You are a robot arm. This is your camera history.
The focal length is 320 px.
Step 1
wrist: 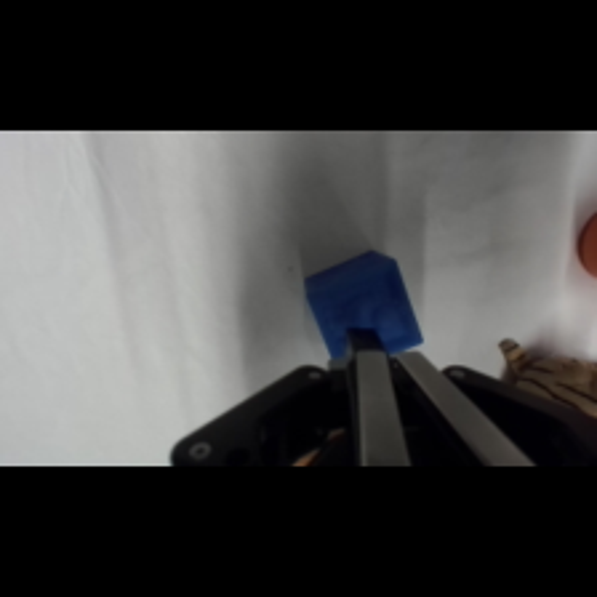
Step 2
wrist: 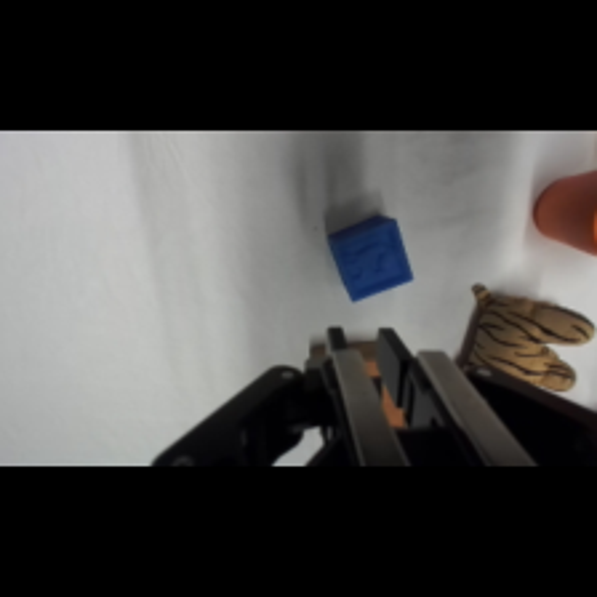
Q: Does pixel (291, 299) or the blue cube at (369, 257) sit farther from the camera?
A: pixel (291, 299)
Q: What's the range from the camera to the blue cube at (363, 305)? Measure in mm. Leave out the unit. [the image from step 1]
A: 184
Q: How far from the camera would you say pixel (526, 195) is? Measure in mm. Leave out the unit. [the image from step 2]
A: 297
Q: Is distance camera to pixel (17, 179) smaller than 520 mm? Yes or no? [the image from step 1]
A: Yes
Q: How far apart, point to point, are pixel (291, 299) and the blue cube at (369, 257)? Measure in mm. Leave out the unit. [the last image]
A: 97
